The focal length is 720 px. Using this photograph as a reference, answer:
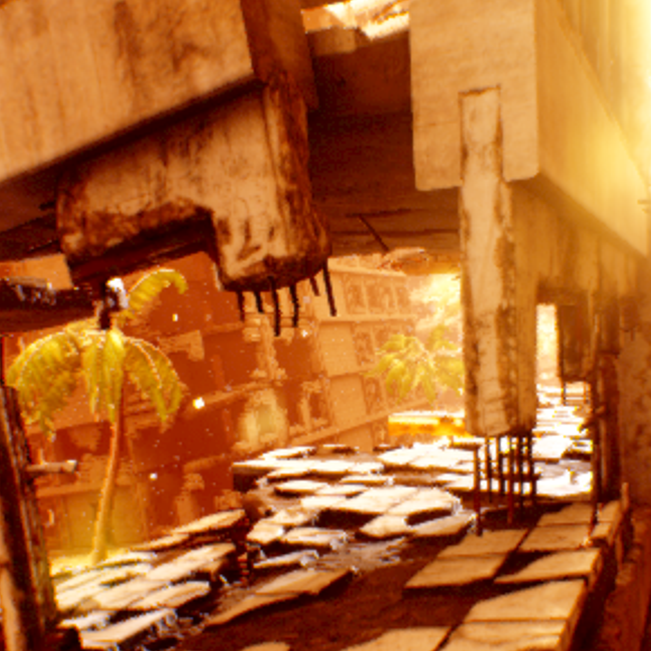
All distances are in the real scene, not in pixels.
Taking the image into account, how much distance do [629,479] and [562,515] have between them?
6.73ft

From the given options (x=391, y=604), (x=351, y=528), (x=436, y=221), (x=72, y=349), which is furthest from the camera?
(x=72, y=349)

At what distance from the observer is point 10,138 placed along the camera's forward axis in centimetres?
299

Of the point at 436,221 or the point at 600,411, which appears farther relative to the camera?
the point at 436,221

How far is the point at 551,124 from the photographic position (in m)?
2.63

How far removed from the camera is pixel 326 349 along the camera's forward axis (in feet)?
135

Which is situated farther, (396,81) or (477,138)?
(396,81)

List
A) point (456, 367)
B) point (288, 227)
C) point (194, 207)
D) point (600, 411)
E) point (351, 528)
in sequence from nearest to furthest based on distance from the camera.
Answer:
point (288, 227)
point (194, 207)
point (600, 411)
point (351, 528)
point (456, 367)

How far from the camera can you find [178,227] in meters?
2.75

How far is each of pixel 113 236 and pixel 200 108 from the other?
0.64 metres

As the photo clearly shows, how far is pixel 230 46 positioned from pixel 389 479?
6.64 meters

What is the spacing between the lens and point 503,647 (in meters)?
3.08

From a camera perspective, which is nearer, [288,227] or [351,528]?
[288,227]

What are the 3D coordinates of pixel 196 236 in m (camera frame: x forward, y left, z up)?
(2.75, 0.48, 0.33)

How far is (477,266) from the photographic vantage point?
253 cm

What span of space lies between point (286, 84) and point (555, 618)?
263 centimetres

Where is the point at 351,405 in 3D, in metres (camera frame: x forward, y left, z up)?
(42.34, -1.67, -4.73)

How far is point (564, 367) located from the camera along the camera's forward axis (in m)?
4.02

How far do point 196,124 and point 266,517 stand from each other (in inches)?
203

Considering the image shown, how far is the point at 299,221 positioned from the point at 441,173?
56 centimetres

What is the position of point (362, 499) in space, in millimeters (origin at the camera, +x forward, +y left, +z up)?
(7328, -405, -1791)

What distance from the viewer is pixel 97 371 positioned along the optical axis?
21.8 metres

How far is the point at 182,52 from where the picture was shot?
101 inches
